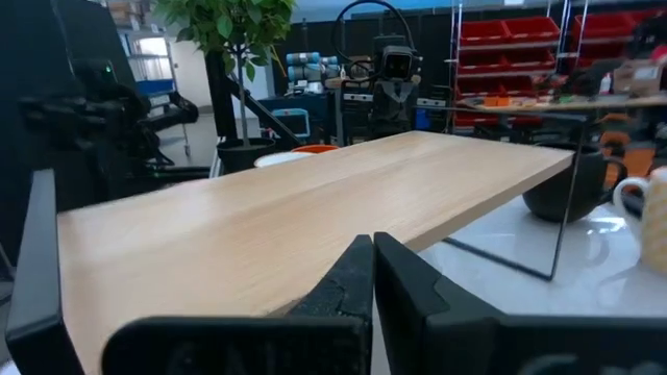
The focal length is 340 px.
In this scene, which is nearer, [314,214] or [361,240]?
[361,240]

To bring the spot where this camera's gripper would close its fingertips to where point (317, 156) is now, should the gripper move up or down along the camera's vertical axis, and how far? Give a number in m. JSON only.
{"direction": "up", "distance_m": 0.054}

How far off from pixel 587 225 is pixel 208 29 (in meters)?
0.674

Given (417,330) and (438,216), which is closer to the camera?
(417,330)

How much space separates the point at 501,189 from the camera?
0.245 metres

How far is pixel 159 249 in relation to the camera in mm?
190

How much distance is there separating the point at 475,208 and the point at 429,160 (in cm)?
10.9

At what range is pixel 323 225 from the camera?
20.7 centimetres

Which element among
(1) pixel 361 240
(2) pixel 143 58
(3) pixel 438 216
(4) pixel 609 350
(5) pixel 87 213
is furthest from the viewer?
(2) pixel 143 58

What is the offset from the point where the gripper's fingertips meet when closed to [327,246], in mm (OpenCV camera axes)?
(-14, 12, 75)

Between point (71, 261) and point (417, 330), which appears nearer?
point (417, 330)

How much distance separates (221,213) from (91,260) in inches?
3.10

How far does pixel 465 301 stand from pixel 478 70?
3.049m

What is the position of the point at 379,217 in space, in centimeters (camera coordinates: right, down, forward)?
(2.8, 1.7, 21.3)

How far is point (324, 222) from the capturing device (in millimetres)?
211

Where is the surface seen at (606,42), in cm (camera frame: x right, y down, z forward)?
(217.8, -119.2, 267.9)

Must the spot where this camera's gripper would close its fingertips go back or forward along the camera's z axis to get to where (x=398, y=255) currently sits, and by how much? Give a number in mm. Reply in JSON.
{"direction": "back", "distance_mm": 23}

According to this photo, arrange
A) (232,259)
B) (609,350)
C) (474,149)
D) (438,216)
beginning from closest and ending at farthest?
(609,350)
(232,259)
(438,216)
(474,149)

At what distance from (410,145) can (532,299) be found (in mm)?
207

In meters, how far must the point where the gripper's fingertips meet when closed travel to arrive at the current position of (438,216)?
0.114

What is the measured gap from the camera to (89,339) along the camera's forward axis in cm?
12.8

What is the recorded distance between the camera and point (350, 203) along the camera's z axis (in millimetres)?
236

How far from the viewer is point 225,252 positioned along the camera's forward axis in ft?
0.602

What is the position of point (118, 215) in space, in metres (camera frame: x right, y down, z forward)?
(-0.157, 0.018, 0.242)

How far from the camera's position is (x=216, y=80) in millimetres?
701

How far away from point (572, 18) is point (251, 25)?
3177 mm

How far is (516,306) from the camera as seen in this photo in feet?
1.108
